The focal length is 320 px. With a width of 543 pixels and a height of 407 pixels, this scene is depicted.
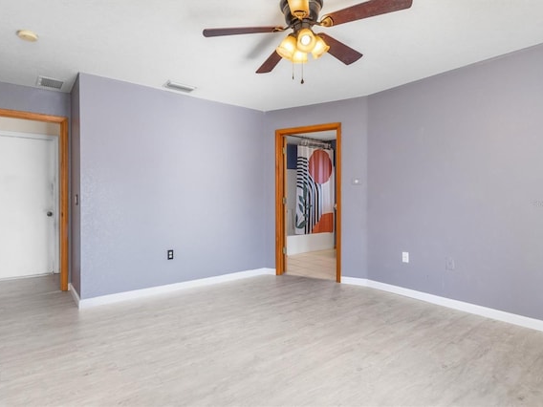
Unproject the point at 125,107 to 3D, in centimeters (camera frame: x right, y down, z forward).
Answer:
(-160, -105, 347)

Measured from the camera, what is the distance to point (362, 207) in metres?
4.12

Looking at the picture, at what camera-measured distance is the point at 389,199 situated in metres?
3.86

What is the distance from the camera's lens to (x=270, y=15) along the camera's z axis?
222cm

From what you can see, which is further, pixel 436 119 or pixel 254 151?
pixel 254 151

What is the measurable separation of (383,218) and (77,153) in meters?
3.52

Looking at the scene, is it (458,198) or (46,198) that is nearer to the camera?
(458,198)

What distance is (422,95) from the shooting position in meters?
3.52

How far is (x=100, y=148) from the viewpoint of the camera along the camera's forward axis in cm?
332

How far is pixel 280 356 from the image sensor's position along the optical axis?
2.27 metres

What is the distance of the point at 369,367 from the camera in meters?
2.14

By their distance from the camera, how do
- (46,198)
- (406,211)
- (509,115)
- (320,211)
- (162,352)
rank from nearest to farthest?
(162,352)
(509,115)
(406,211)
(46,198)
(320,211)

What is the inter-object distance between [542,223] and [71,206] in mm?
4737

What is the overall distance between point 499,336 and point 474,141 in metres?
1.73

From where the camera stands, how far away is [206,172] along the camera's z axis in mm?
4150

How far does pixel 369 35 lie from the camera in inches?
99.6

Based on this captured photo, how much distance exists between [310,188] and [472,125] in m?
3.67

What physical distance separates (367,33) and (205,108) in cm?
227

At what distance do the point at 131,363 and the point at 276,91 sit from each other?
310 centimetres

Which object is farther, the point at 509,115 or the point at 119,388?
the point at 509,115

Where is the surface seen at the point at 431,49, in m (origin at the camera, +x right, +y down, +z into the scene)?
(1.35, -1.31, 2.77)

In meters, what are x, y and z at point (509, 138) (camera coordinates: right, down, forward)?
(2.09, -0.58, 2.92)

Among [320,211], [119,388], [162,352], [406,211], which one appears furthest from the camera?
[320,211]
